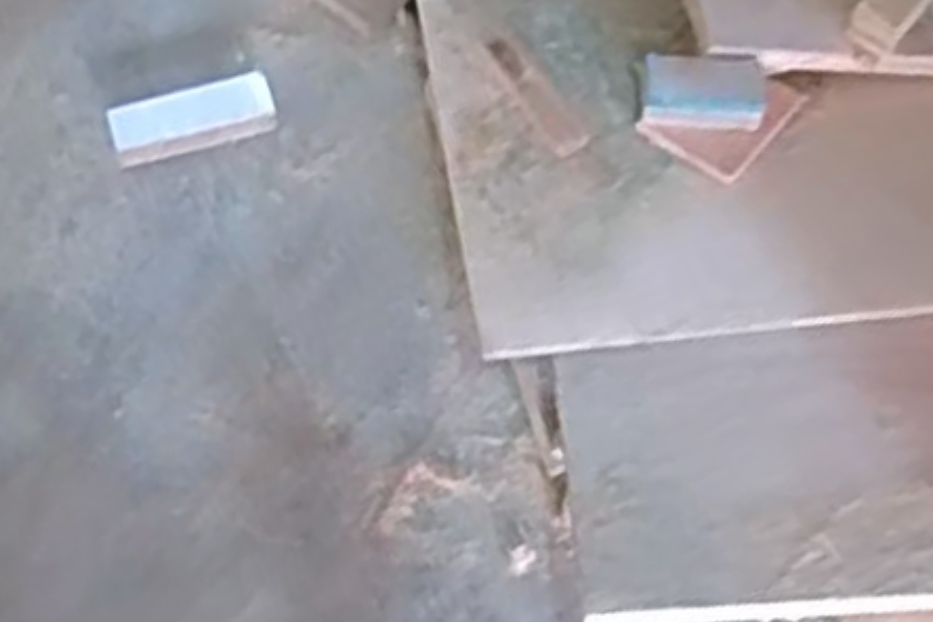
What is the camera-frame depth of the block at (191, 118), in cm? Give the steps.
Edge pixels: (111, 141), (274, 97)
Physical span across the view ≈ 8.4 cm
Span in the image = √((274 - 111)² + (141 - 97)²) = 169 px
Focal length ≈ 1370 px
Distance from the camera = focal length × physical span / span in the image = 1370 × 8.4 / 169 = 68.1 cm
